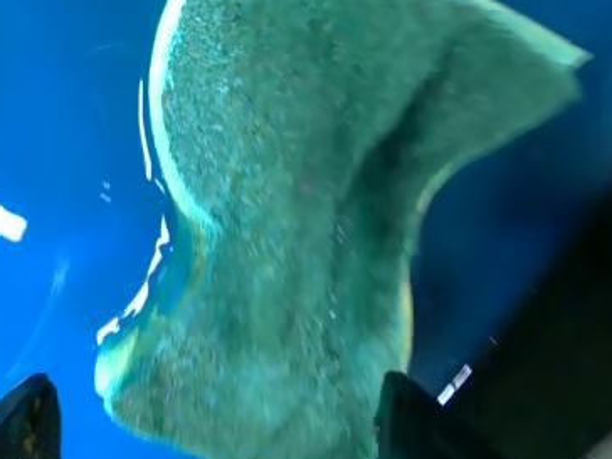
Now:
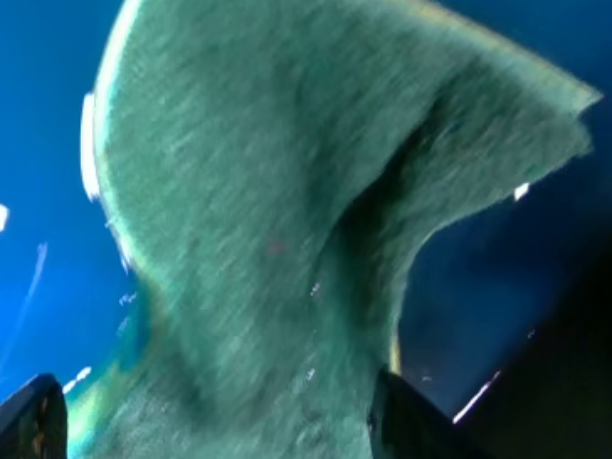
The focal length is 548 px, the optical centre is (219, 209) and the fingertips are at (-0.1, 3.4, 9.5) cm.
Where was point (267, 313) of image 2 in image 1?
[298, 246]
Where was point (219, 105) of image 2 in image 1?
[263, 53]
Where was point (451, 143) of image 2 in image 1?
[458, 90]
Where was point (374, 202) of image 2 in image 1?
[392, 142]
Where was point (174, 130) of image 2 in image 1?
[224, 75]
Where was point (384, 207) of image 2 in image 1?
[400, 147]
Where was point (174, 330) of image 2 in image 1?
[213, 265]
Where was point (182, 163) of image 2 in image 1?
[230, 105]
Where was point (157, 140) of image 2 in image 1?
[209, 84]
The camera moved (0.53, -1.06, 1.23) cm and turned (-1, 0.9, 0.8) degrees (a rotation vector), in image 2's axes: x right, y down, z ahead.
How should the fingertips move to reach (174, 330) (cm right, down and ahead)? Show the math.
In image 1: (213, 265)
Lens distortion: small
Corrected for the turn = (213, 265) rotated by (1, -0.9, -0.8) degrees = (205, 256)
Shift in y = 256 − 330 = -74 px
Pixels from centre = 256 − 209 = 47 px
Depth = (focal length × move down − pixels from centre × move ahead) ÷ shift = (548 × (-1.06) − 47 × 1.23) ÷ (-74) = (-580.88 − 57.81) ÷ (-74) = -638.69 ÷ (-74) = 8.6 cm
Right of the camera = (x − centre x) × depth ÷ focal length = (174 − 219) × 8.6 ÷ 548 = -0.7 cm
Down from the camera = (y − centre y) × depth ÷ focal length = (330 − 209) × 8.6 ÷ 548 = 1.9 cm
From the fingertips = (right, down, depth) − fingertips = (-0.7, 1.9, 8.6) − (-0.1, 3.4, 9.5) = (-0.6, -1.5, -0.9) cm
Between the fingers? maybe
